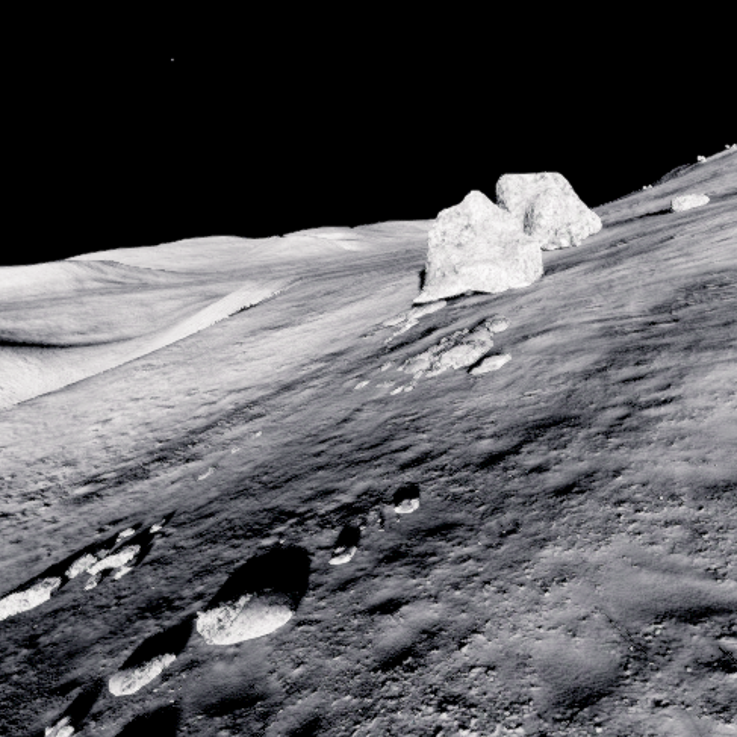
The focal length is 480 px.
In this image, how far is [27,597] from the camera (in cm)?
1273

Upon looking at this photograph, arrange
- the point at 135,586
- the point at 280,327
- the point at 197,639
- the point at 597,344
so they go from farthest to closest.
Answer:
the point at 280,327
the point at 597,344
the point at 135,586
the point at 197,639

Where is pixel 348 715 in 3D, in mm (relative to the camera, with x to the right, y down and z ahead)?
(-236, 4084, 5768)

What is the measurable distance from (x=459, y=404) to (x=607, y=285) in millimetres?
11538

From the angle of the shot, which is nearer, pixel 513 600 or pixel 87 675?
pixel 513 600

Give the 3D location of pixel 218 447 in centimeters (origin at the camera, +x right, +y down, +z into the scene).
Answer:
(-669, 350, 2155)

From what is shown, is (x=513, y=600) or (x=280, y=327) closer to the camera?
(x=513, y=600)

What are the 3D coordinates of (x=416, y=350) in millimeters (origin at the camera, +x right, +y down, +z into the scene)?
(2244, -856, 22619)

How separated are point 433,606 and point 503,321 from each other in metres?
14.2

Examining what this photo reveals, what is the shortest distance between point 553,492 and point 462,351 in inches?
361

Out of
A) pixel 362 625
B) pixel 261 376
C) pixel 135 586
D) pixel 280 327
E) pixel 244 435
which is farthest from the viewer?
pixel 280 327

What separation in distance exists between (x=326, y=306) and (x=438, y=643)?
1583 inches

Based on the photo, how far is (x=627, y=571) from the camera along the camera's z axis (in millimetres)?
6417

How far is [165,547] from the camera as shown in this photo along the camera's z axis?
13117 mm

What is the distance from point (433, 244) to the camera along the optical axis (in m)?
29.4

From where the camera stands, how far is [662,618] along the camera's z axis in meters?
5.62

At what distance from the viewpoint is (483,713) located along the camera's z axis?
5220 millimetres

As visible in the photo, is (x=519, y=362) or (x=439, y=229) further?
(x=439, y=229)

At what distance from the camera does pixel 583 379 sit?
12793 mm

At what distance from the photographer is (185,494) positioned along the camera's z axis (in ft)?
56.2

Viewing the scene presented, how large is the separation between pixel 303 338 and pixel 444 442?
85.3 feet

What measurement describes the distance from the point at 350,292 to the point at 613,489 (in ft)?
135

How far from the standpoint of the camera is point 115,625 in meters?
9.97
